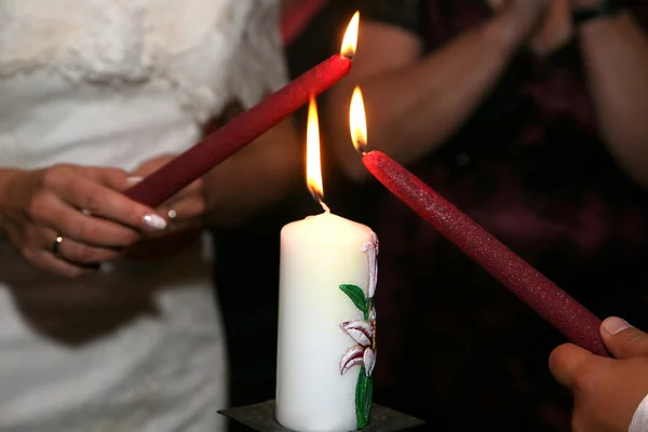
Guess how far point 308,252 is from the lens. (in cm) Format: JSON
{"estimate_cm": 92.7}

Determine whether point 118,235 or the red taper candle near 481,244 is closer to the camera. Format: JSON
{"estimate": "red taper candle near 481,244"}

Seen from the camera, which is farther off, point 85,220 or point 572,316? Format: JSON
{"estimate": "point 85,220"}

